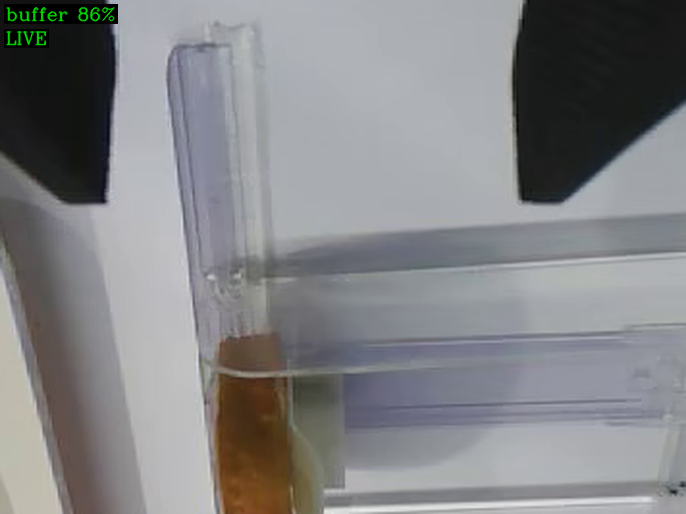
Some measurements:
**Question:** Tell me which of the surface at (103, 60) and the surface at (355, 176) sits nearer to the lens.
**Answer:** surface at (103, 60)

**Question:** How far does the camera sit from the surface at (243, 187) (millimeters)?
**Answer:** 299

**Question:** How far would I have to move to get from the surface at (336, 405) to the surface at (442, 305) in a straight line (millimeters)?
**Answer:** 50

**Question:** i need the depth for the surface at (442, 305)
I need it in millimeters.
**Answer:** 324

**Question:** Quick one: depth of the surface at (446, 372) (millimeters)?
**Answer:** 338

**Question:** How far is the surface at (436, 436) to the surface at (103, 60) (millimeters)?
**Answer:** 259

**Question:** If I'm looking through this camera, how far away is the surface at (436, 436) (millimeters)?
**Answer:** 351

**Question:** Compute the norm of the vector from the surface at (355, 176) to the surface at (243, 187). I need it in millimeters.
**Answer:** 35

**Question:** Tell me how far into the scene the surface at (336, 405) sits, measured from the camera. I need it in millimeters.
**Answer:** 312

